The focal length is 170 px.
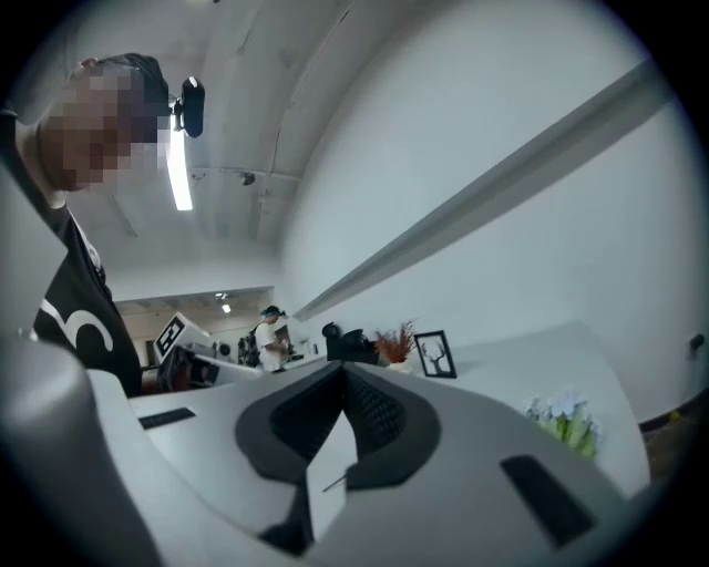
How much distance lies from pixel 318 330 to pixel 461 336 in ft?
6.36

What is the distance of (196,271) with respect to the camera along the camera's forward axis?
7.501 ft

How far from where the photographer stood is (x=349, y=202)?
4.174 feet

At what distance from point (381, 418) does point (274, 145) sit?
2174 millimetres

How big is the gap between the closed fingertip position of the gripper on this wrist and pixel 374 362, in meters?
1.08

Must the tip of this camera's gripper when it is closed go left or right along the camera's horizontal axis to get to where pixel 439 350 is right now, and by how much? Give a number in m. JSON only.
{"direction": "right", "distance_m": 0.366}

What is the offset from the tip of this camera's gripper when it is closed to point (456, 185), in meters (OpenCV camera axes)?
(0.500, -0.495, 0.511)

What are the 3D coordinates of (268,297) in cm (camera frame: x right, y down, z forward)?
(-172.6, 31.4, 342.2)

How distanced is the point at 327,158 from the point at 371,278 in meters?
1.31

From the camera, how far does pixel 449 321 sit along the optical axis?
2.827ft

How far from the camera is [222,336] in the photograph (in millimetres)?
3721

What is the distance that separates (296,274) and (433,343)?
84.66 inches

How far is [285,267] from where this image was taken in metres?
2.86

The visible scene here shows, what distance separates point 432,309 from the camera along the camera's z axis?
949 mm

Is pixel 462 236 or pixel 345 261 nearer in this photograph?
pixel 462 236

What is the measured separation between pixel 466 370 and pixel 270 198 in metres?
2.85

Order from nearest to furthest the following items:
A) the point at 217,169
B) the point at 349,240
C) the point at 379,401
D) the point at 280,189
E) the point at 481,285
the point at 379,401 → the point at 481,285 → the point at 349,240 → the point at 217,169 → the point at 280,189

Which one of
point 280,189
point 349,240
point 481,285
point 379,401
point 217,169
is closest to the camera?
point 379,401

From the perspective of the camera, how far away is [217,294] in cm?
253.6

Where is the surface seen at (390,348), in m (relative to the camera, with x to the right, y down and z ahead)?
(0.201, 0.313, 0.755)

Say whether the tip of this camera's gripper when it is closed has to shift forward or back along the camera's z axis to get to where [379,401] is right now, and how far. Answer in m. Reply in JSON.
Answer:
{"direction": "back", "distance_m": 0.033}

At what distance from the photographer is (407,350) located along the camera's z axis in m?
0.75

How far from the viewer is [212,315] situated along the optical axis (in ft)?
12.34

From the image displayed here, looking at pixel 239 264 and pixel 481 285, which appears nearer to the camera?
pixel 481 285

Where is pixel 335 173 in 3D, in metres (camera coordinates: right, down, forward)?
(-0.123, -1.020, 1.391)

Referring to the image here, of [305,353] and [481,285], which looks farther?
[305,353]

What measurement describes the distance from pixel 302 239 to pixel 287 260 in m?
0.77
